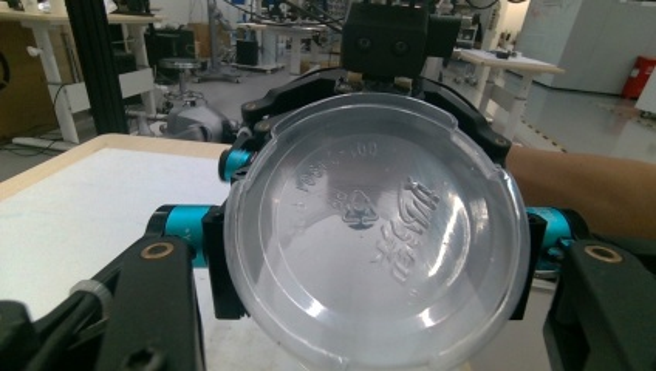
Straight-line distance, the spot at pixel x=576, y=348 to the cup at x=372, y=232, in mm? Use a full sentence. The spot at pixel x=576, y=348 and the cup at x=372, y=232 are 46 millimetres apart.
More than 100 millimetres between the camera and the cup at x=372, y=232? No
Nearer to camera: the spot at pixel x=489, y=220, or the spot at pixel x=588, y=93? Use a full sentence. Between the spot at pixel x=489, y=220 and the spot at pixel x=588, y=93, the one more in the foreground is the spot at pixel x=489, y=220.
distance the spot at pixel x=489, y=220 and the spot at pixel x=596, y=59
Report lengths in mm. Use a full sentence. A string stretched from the spot at pixel x=489, y=220 to the spot at pixel x=596, y=59 would measure 5979 millimetres.
